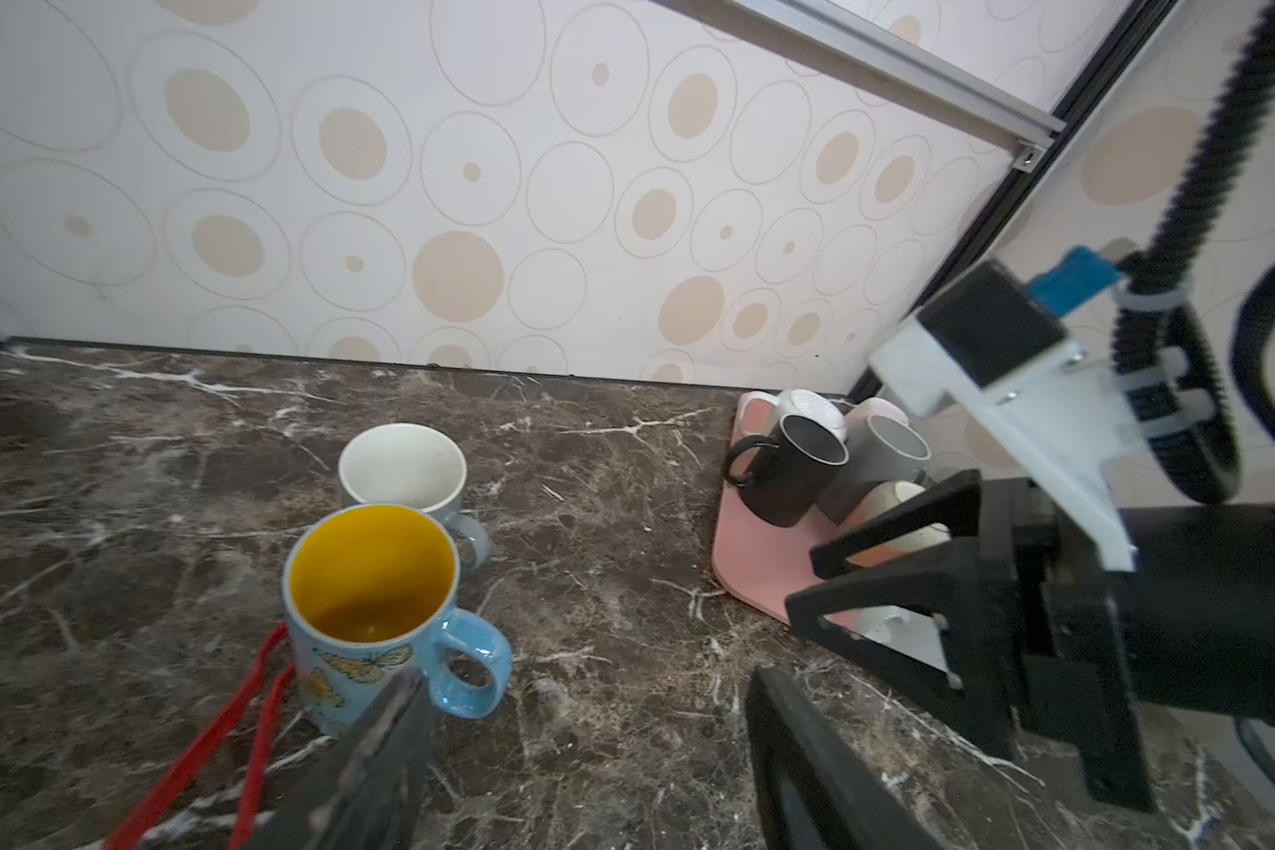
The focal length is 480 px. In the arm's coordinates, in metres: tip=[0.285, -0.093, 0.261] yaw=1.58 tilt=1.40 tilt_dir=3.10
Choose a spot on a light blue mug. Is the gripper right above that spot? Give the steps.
Light blue mug: pixel (370, 588)
Where the gripper would land: below the picture
Error right in the picture ~ -0.088 m
Error up in the picture ~ 0.142 m
Picture right, in the arm's axes = (cos(yaw), sin(yaw)) = (cos(1.58), sin(1.58)) = (-0.009, 1.000)
Picture up, in the arm's axes = (-sin(yaw), cos(yaw)) = (-1.000, -0.009)
Move = error right * picture right + error up * picture up = -0.088 * (-0.009, 1.000) + 0.142 * (-1.000, -0.009) = (-0.141, -0.089) m
New position = tip + move = (0.285, -0.093) + (-0.141, -0.089) = (0.144, -0.182) m
Length of the move = sqrt((-0.141)**2 + (-0.089)**2) = 0.167 m
Lined up (within 0.02 m)? 0.167 >= 0.02, so no
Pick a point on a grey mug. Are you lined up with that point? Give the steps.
Grey mug: pixel (404, 472)
Where the gripper would land: below the picture
Error right in the picture ~ -0.091 m
Error up in the picture ~ 0.225 m
Picture right, in the arm's axes = (cos(yaw), sin(yaw)) = (cos(1.58), sin(1.58)) = (-0.009, 1.000)
Picture up, in the arm's axes = (-sin(yaw), cos(yaw)) = (-1.000, -0.009)
Move = error right * picture right + error up * picture up = -0.091 * (-0.009, 1.000) + 0.225 * (-1.000, -0.009) = (-0.224, -0.093) m
New position = tip + move = (0.285, -0.093) + (-0.224, -0.093) = (0.061, -0.186) m
Length of the move = sqrt((-0.224)**2 + (-0.093)**2) = 0.243 m
Lined up (within 0.02 m)? 0.243 >= 0.02, so no
